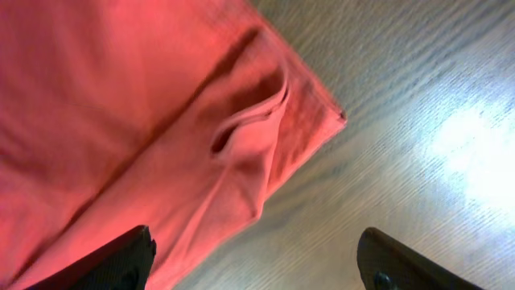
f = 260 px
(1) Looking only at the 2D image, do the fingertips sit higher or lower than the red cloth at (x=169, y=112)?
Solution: lower
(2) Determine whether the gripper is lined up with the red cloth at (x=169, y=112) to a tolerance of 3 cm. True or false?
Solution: false
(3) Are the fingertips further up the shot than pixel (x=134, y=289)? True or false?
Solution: true
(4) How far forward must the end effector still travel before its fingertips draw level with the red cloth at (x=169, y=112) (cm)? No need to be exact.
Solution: about 8 cm
